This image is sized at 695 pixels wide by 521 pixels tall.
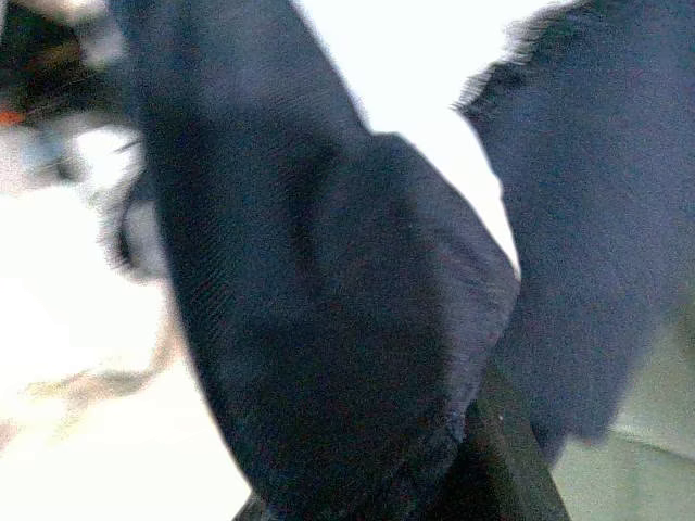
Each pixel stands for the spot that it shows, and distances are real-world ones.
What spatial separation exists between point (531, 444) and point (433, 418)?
0.015 meters

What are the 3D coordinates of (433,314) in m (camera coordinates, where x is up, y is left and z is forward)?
(-0.008, -0.013, 0.063)

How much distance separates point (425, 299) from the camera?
0.208 ft

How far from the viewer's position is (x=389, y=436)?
0.060 metres

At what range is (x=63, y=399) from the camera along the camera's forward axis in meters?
0.690

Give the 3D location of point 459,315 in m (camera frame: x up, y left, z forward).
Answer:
(-0.009, -0.017, 0.063)

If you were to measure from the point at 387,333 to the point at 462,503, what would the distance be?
0.080 feet

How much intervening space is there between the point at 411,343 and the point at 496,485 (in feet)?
0.070

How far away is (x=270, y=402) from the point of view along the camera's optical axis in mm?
64

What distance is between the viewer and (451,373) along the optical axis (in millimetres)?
61

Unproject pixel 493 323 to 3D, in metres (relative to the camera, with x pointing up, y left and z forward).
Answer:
(-0.011, -0.023, 0.067)

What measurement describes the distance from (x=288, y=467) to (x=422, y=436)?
0.019 m

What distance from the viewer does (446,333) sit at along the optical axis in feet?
0.203

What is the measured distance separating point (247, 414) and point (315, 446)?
0.011 meters

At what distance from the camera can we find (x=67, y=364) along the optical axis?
622mm

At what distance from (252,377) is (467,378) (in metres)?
0.032

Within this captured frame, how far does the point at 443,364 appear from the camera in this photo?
0.061m

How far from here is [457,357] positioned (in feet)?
0.203
